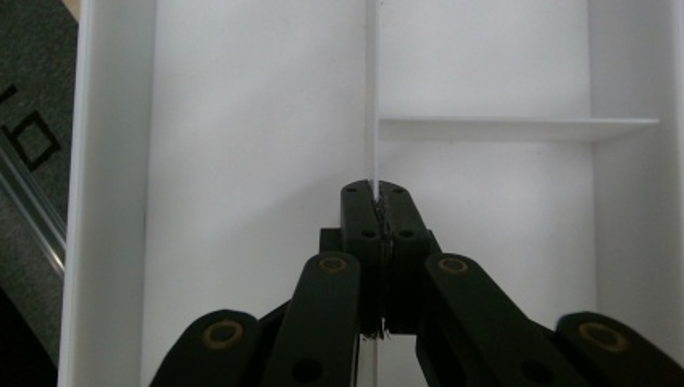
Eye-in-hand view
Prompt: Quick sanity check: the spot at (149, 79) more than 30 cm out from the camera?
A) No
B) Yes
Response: A) No

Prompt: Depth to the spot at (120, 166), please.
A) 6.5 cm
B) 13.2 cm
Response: B) 13.2 cm

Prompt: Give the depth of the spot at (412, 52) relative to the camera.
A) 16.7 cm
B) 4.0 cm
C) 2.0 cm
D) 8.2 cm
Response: A) 16.7 cm

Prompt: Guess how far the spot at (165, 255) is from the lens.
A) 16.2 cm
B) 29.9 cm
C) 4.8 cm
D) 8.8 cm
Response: A) 16.2 cm

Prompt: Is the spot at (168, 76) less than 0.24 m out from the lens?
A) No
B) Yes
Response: B) Yes

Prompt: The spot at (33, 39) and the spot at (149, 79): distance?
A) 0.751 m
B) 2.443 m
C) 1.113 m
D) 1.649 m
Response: C) 1.113 m

